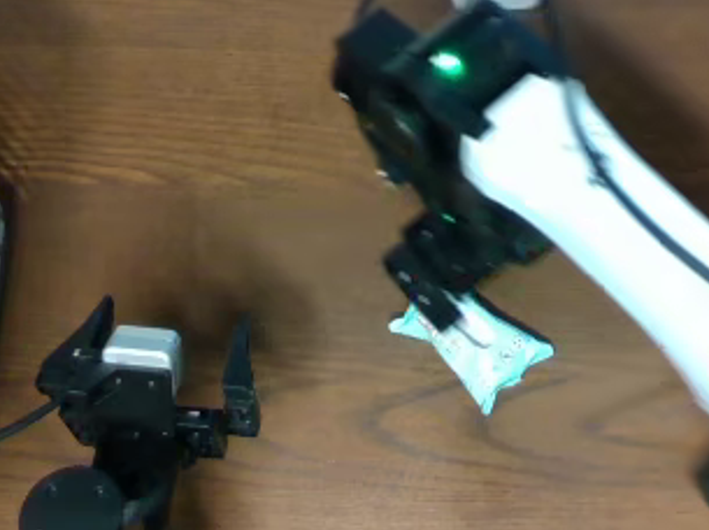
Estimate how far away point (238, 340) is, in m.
0.734
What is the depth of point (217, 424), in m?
0.694
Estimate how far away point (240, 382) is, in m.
0.705
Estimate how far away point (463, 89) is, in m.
0.521
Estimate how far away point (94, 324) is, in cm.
72.9
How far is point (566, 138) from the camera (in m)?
0.511
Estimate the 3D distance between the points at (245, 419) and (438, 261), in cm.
17.6
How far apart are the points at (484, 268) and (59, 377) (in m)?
0.287
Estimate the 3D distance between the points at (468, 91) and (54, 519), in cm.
32.8
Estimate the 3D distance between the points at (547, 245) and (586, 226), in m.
0.195
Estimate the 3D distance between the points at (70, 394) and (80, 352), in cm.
3.4
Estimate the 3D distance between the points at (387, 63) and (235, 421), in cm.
28.1
